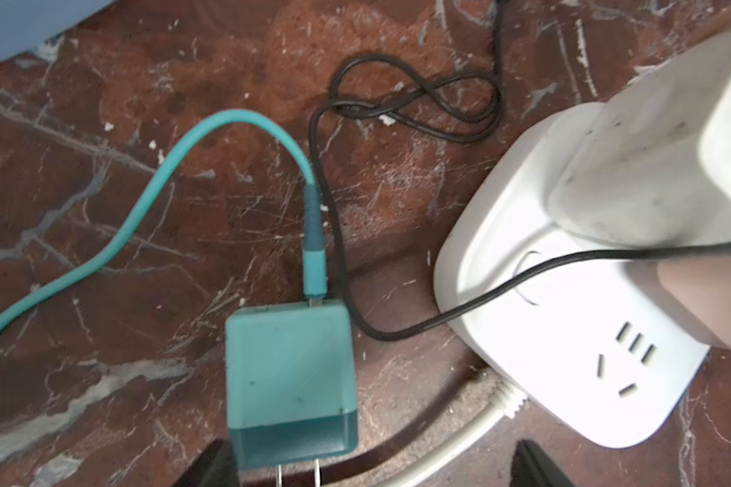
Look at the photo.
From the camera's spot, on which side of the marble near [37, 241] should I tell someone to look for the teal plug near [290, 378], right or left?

right

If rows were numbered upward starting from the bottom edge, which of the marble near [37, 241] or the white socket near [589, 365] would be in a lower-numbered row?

the white socket

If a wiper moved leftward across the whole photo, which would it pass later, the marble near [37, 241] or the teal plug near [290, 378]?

the marble

